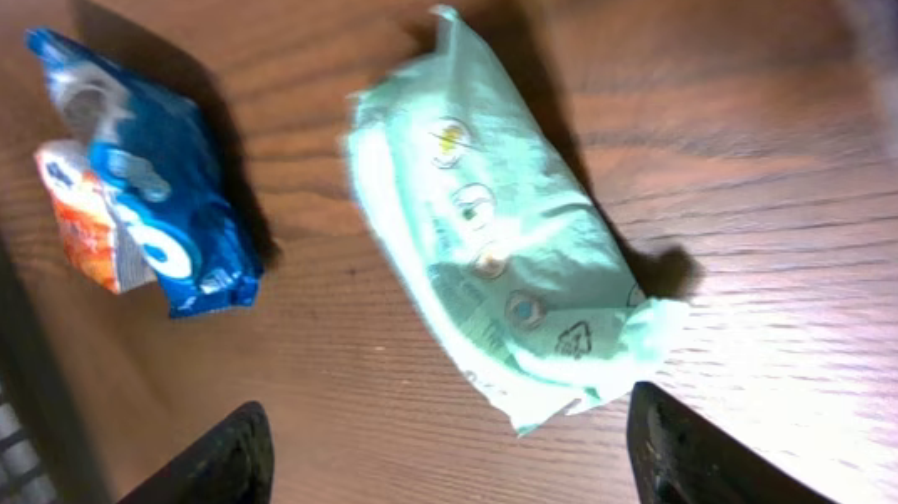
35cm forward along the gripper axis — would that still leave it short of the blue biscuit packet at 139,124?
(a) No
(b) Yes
(a)
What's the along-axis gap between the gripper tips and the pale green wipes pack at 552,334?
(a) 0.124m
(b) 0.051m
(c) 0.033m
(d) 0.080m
(b)
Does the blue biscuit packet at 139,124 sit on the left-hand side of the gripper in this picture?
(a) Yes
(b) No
(a)
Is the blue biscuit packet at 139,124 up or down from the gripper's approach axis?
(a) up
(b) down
(a)
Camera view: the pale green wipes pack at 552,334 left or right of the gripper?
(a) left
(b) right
(b)
